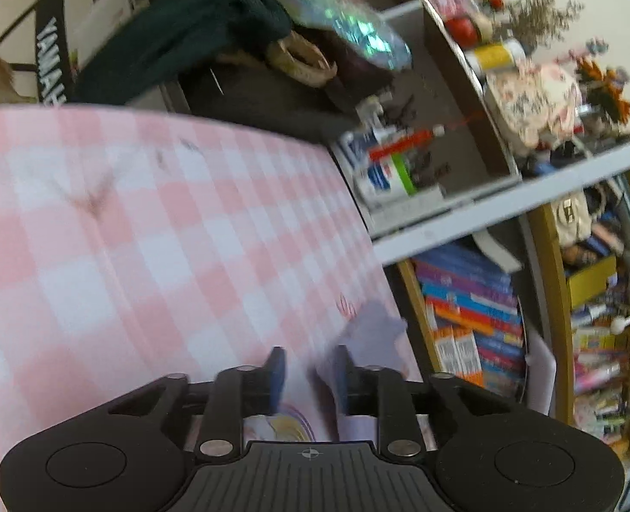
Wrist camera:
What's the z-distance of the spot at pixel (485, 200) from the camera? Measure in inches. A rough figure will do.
Around 18 inches.
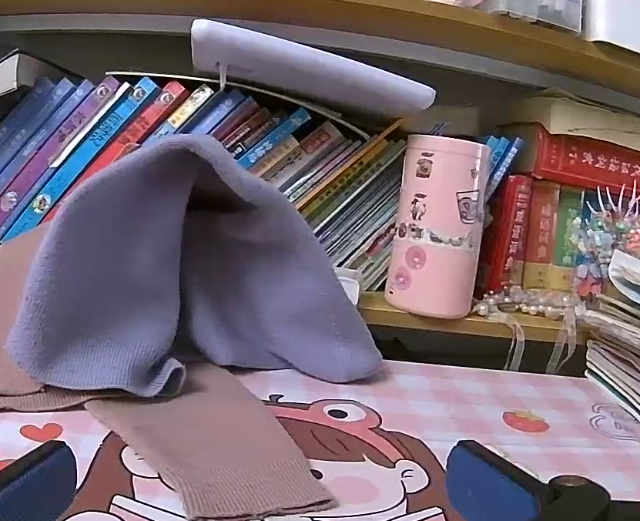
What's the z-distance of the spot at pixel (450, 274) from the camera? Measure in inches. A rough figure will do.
Around 20 inches.
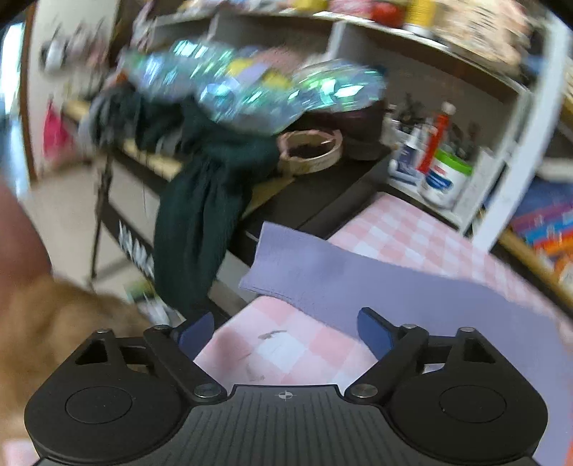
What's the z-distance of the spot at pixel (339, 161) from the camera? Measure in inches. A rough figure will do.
Around 14 inches.
